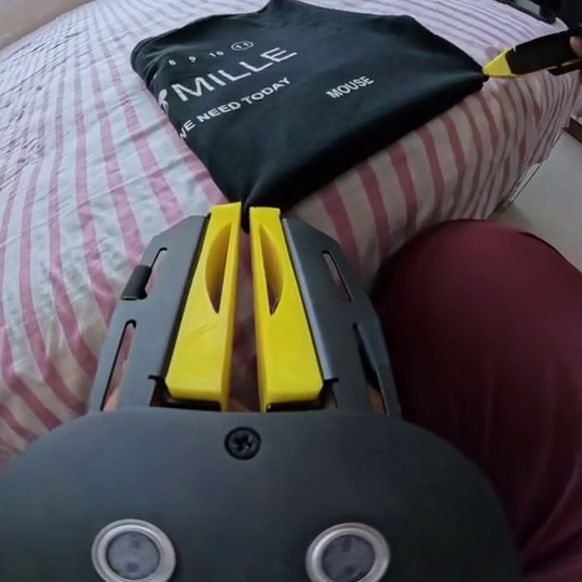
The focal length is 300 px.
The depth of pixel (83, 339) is 8 in.
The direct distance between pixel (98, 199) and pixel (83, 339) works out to 5 in.
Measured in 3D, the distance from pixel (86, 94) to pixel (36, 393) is 17 in.
